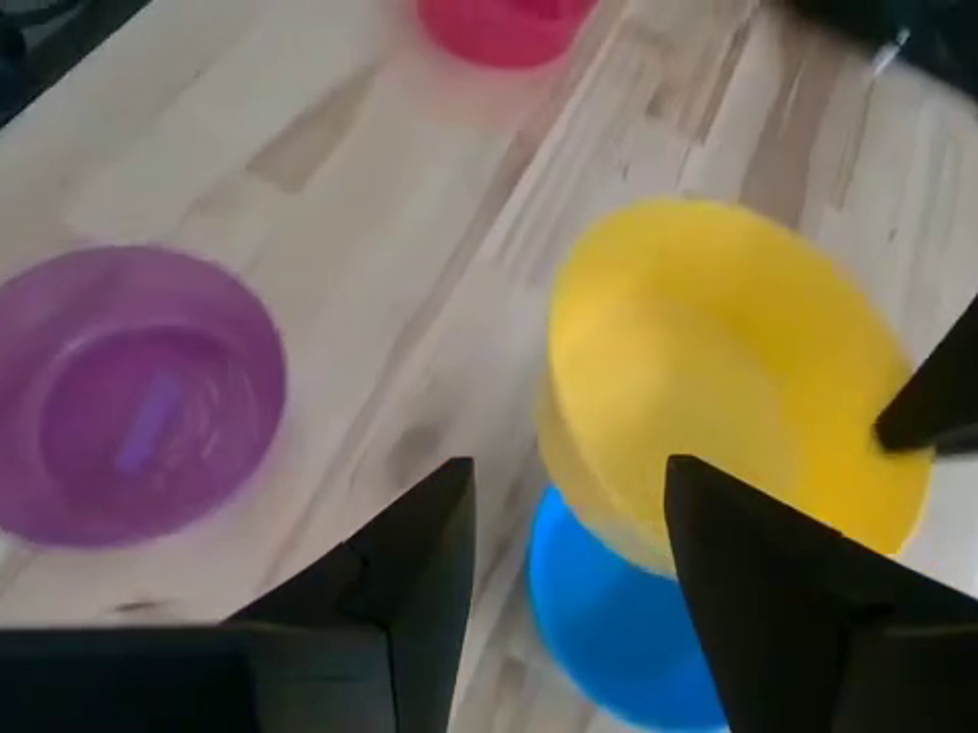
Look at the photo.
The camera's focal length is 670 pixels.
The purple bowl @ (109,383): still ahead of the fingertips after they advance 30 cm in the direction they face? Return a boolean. false
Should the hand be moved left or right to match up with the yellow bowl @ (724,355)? right
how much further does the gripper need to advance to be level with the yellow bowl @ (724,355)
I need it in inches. 4 in
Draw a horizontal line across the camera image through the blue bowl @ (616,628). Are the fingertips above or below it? above
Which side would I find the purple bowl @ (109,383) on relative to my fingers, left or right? left
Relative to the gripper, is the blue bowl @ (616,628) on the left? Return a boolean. false
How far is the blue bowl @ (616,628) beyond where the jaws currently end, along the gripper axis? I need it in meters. 0.14 m
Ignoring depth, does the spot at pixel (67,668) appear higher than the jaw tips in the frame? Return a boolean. false
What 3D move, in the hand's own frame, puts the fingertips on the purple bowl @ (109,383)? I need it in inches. 7 in left, 2 in down and 7 in forward
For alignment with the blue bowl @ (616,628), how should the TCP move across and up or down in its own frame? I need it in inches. 1 in right and 6 in down
